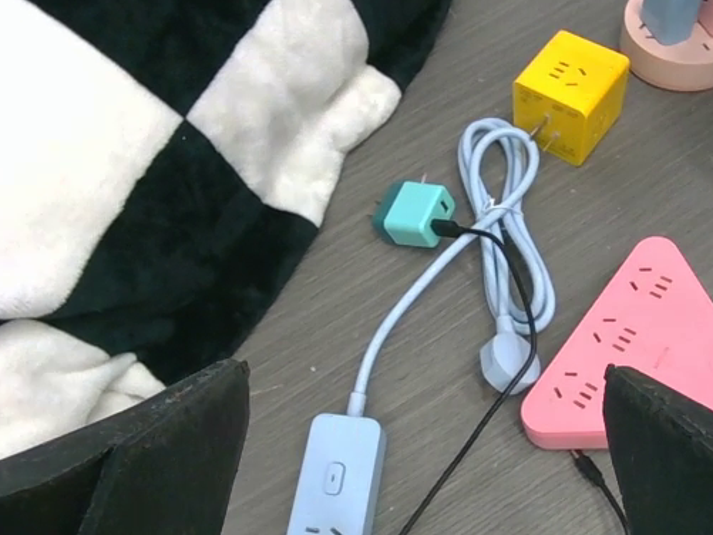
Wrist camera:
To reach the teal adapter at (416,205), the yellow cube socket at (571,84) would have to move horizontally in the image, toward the left.
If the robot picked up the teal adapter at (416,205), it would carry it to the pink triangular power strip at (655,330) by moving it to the right in the frame.
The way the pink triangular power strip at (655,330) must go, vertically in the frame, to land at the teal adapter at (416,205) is up.
